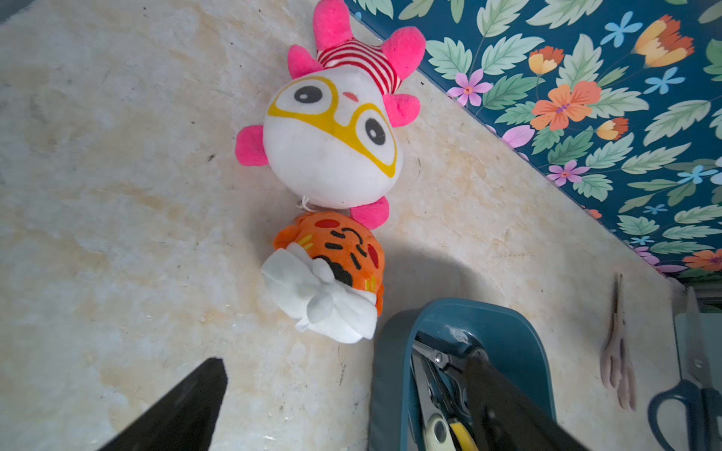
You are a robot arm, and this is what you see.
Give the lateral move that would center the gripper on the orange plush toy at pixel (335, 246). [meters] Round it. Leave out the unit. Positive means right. -0.01
